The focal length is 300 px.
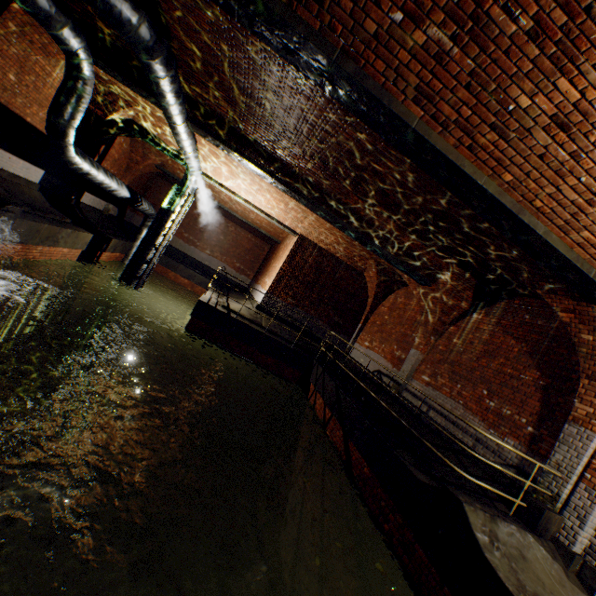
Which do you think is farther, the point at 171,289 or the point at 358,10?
the point at 171,289

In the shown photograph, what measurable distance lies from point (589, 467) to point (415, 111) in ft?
21.3

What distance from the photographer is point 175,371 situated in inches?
429

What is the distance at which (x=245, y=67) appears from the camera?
521cm

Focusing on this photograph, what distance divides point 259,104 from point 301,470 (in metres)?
9.53

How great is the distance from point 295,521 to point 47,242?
10.8 meters

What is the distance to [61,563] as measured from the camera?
607cm

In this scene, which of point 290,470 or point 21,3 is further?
point 290,470

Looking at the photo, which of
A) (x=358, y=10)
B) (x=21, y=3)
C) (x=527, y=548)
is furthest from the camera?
(x=21, y=3)

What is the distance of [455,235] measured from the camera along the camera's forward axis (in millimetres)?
6770

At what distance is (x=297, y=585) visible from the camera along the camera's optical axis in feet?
21.8

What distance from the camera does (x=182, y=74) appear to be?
6.48 m

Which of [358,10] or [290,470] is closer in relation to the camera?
[358,10]

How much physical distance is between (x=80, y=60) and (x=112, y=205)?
11.8m

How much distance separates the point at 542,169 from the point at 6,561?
432 inches

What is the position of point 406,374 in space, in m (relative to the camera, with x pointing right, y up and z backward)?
(3.66, -2.59, -10.05)

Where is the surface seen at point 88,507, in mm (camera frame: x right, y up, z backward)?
(-5197, -5197, -7375)

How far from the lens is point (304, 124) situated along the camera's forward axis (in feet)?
19.4

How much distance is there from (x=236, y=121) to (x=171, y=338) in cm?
1606

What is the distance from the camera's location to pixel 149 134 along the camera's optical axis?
11750mm

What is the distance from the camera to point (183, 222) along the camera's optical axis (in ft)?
71.3

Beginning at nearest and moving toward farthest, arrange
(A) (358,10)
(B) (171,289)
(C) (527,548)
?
1. (A) (358,10)
2. (C) (527,548)
3. (B) (171,289)

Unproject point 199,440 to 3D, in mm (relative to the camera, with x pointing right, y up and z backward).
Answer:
(-3619, -5231, -10977)
